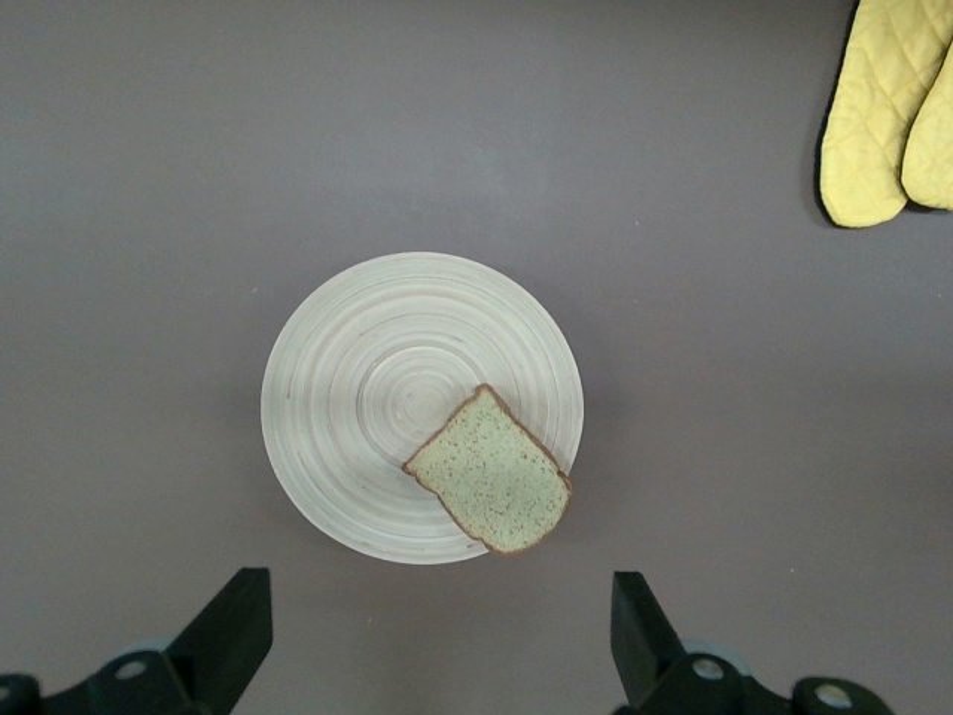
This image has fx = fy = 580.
Under 0.2 m from my fingertips to the bread at pixel column 501, row 484?
no
To get my fingers lined up with the plate at pixel column 389, row 346, which way and how far do I move sideways? No need to be exact.
0.08 m left
What's the distance to the plate at pixel column 389, row 346 from the camera position? No need to be exact.
around 0.55 m
Before grasping, in my camera's picture, do I need to go up or down to point straight at the plate at pixel column 389, row 346?
up
